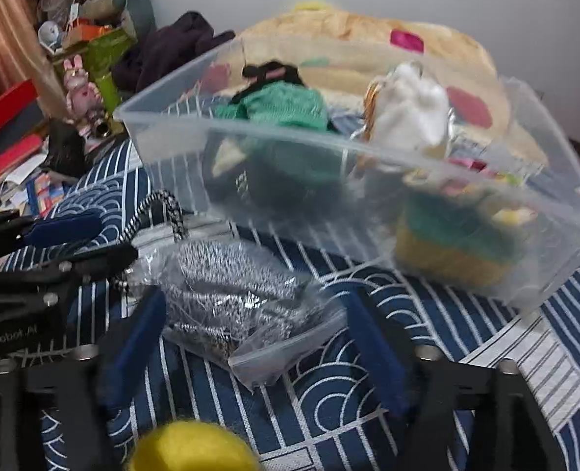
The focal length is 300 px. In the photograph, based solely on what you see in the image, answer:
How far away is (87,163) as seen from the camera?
598 millimetres

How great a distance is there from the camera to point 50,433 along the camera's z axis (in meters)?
0.092

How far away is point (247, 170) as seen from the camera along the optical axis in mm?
136

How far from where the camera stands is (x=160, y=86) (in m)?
0.164

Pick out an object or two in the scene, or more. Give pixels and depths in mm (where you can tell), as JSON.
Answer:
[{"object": "white pouch", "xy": [406, 111], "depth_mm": 134}, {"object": "clear plastic bin", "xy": [508, 195]}]

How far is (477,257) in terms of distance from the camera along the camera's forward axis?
0.392 ft

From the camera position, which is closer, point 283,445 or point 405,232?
point 283,445

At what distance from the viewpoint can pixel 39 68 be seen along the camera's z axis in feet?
3.439

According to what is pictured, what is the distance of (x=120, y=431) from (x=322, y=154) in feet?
0.497

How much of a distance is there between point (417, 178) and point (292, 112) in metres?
0.090

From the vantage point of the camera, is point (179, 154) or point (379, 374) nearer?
point (379, 374)

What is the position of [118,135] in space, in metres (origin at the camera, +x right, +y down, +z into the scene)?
(-0.422, -0.248, 0.639)

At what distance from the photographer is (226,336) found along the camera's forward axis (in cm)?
10.4

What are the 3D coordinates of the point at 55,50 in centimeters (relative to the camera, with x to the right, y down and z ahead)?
(-126.7, -102.2, 105.5)

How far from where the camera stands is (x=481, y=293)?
13.7cm

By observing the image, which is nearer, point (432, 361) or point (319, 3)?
point (432, 361)

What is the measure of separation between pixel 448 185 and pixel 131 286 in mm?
164

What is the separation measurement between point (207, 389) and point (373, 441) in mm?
76
